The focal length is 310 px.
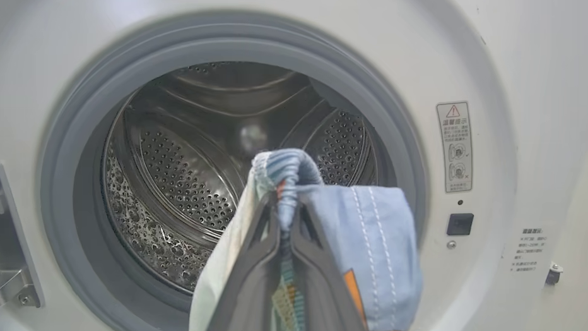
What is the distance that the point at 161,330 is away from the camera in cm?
27.7

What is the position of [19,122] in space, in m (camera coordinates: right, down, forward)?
(-0.198, -0.031, 0.209)

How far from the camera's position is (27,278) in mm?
243

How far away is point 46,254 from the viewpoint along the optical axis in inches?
9.54

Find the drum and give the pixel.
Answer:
[178,178]

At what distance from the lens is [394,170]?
23.1 cm

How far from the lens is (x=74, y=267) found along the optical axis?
0.244m

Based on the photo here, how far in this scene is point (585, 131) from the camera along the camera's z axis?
0.740ft

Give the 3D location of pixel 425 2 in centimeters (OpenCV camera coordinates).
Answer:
(8.5, -10.5, 20.3)

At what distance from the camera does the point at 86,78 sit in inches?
8.16

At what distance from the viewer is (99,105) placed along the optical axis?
21.1 cm
